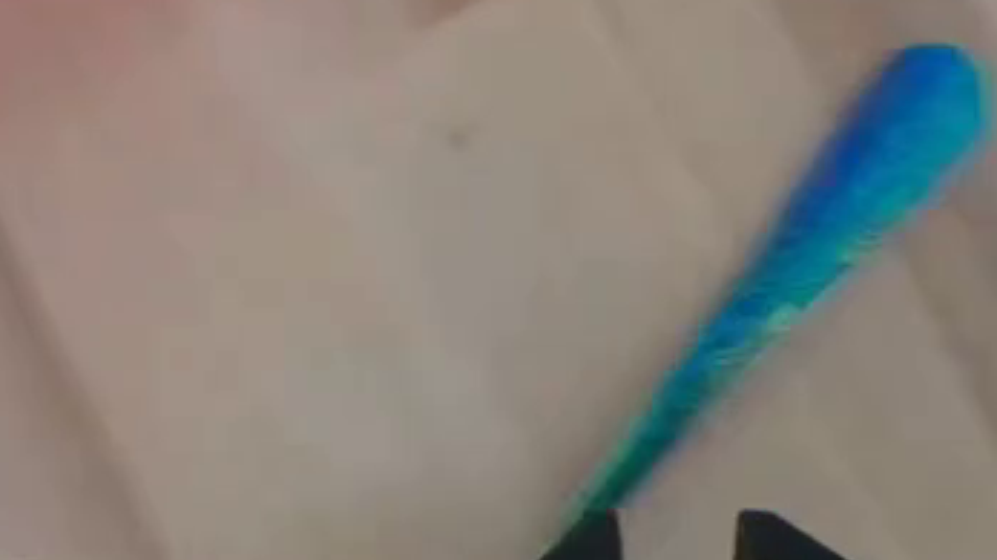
(1) Is the target, the blue handle at pixel x=794, y=297, left or right of where the fingers are?
Solution: The answer is right.
(2) Estimate how much forward motion is left before the fingertips draw even with the blue handle at pixel x=794, y=297.
Solution: About 30 mm along the axis.
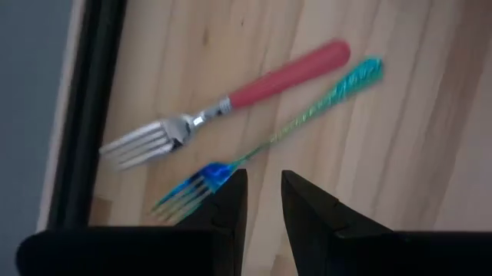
(3) Is the target, the red fork at pixel x=230, y=100, left or right of where the fingers are?
Solution: The answer is left.
(4) Estimate how much forward motion is left before the fingertips draw even with the teal fork at pixel x=304, y=118.
Solution: About 86 mm along the axis.
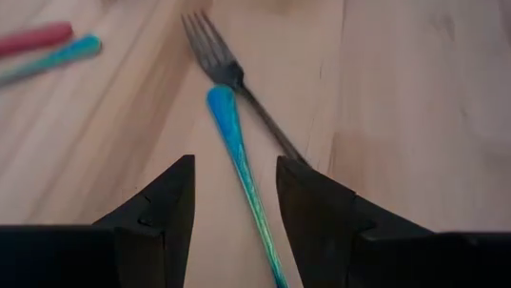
(5) Estimate how much forward motion is left before the fingertips draw even with the blue-handled utensil at pixel x=236, y=159.
Solution: About 75 mm along the axis.
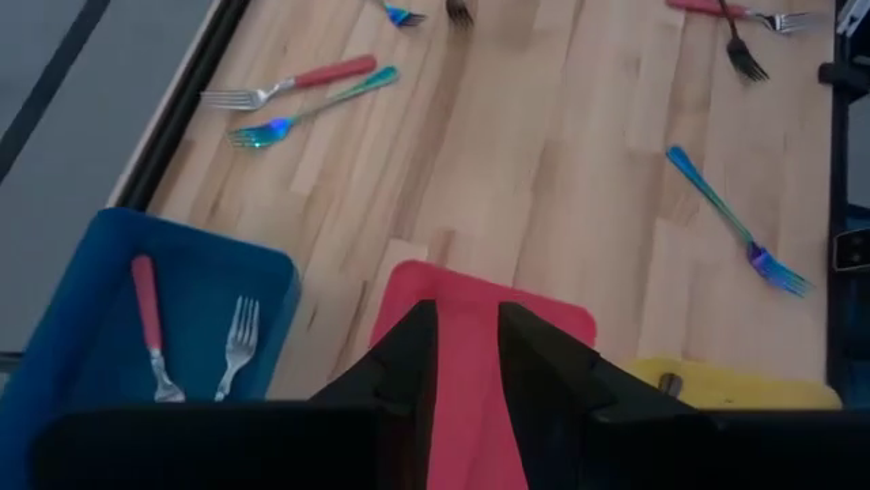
(6) Estimate how much forward motion is left before the fingertips draw even with the fork at pixel x=239, y=339.
Solution: About 265 mm along the axis.
